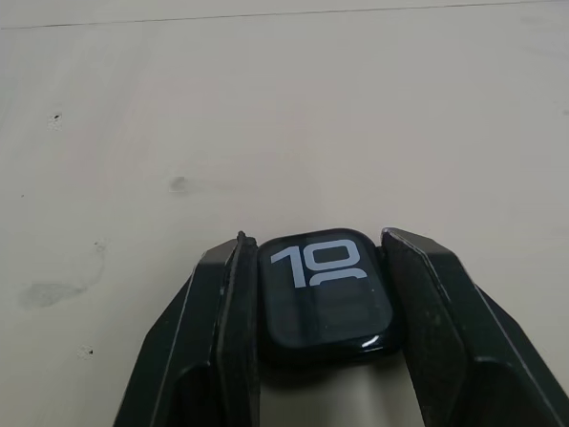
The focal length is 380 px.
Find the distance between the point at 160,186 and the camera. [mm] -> 128
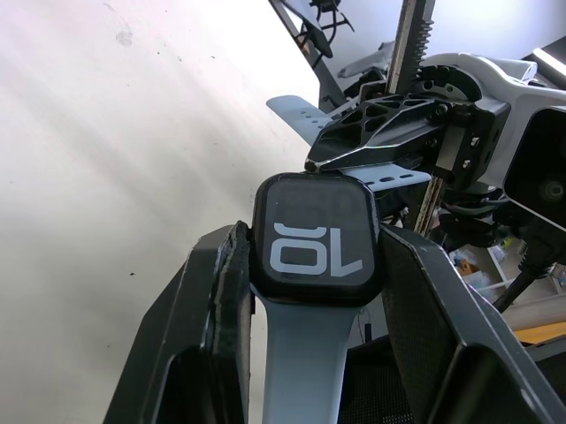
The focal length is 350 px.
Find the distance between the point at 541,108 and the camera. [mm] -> 150
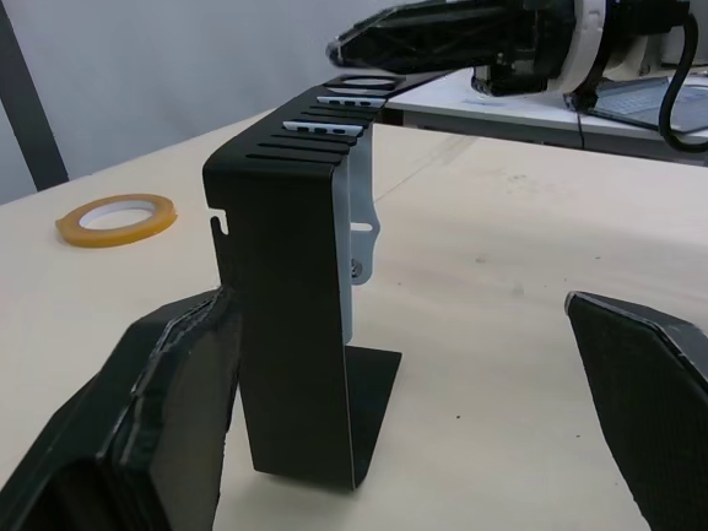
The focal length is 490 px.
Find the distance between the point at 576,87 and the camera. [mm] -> 225
